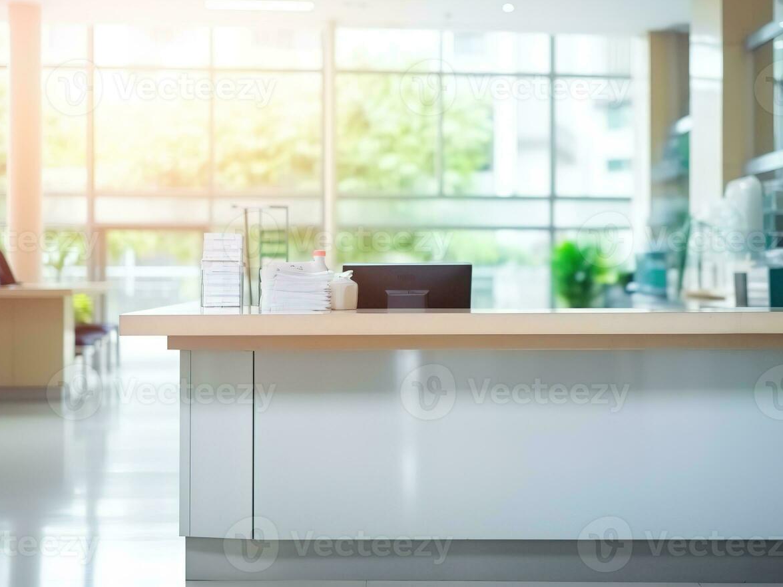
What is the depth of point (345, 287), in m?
3.277
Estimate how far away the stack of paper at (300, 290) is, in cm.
322.3
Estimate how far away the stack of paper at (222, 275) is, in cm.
340.8
